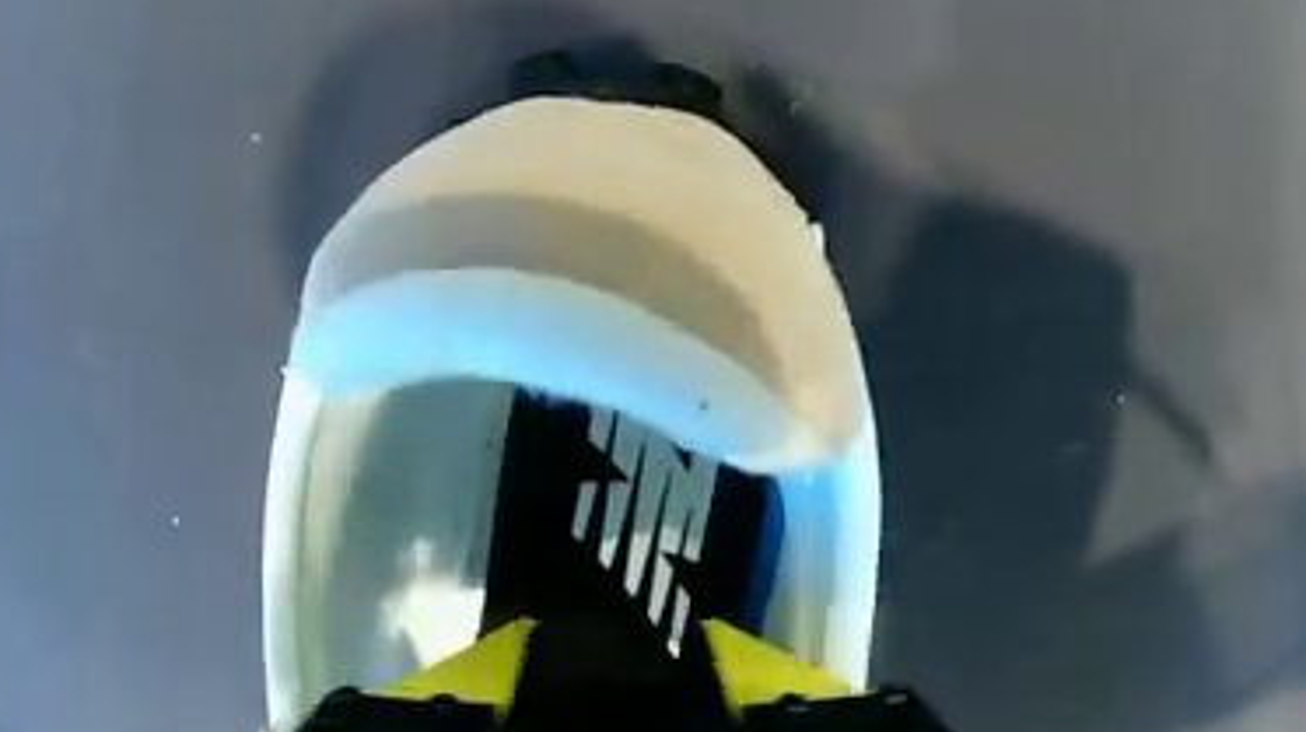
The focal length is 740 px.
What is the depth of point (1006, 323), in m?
0.168
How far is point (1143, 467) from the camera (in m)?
0.172
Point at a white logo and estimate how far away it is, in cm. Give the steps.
Location: (653, 502)
Edges: (577, 518), (700, 544)
Span in the image = √((700 - 577)² + (544 - 518)²) = 126 px
Physical span ≈ 2.3 cm
Distance = focal length × physical span / span in the image = 740 × 2.3 / 126 = 13.5 cm
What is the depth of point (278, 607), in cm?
9.1
